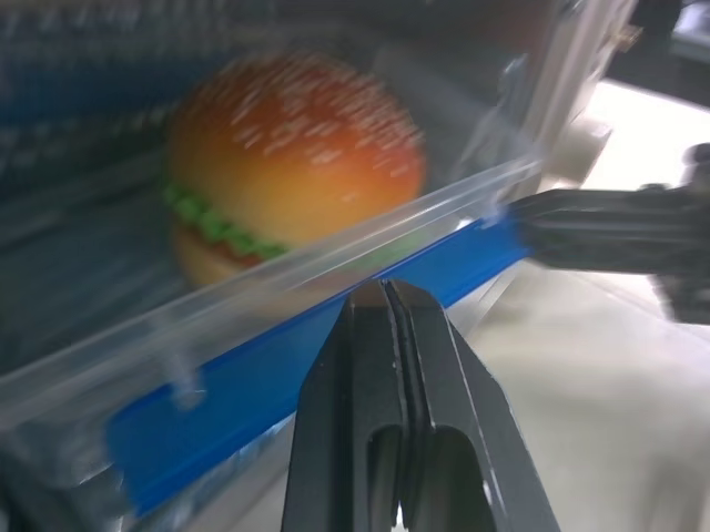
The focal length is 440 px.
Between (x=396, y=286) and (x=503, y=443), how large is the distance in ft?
0.118

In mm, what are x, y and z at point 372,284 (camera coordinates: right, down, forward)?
(3, 3, 87)

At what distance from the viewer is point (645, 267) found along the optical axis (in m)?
0.160

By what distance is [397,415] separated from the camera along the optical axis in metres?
0.060

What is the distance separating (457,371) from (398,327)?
13 millimetres

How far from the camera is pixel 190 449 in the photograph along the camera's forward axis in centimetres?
9.5

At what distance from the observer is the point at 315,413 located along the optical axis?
6.2 centimetres

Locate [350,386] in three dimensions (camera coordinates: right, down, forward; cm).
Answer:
(-0.1, 1.7, 6.4)

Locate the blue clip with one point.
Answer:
[257, 386]

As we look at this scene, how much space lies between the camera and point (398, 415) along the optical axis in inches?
2.37

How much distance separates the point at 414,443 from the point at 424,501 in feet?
0.033

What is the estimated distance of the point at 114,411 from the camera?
3.76 inches

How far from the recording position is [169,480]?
0.093 metres

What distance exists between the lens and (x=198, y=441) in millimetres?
96

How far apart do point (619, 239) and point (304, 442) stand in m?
0.147
